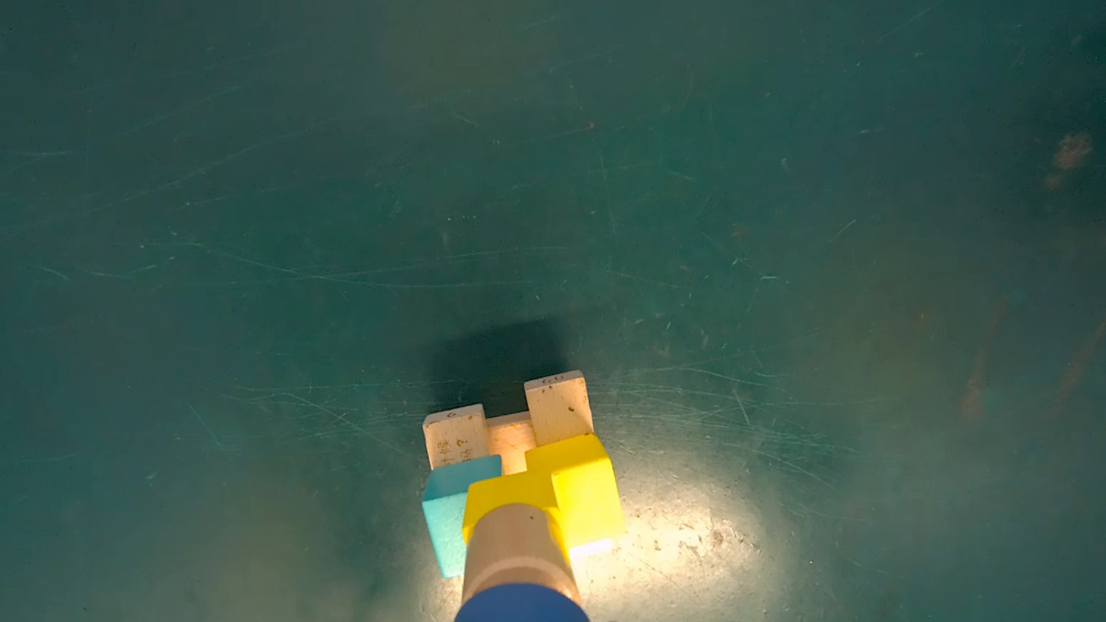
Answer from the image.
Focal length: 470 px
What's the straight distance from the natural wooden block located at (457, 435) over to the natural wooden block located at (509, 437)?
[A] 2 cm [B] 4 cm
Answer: [A]
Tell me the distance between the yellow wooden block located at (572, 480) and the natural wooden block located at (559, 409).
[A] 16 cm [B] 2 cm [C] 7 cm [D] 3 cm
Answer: [D]
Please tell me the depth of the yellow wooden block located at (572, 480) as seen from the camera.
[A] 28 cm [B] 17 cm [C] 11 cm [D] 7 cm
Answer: [B]
